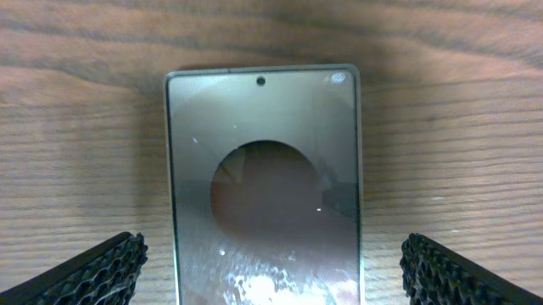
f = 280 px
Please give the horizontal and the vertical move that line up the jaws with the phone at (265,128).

0.3 centimetres to the left and 3.3 centimetres up, then it's aligned.

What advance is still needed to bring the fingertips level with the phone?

3.1 centimetres or so.

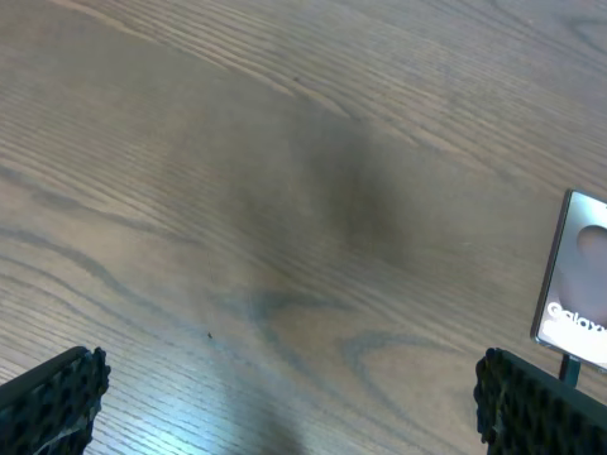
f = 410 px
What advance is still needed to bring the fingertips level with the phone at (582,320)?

22.7 centimetres or so.

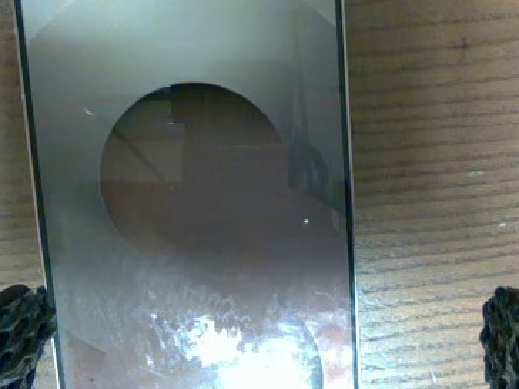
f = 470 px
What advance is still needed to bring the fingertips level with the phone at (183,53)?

3.8 centimetres or so.

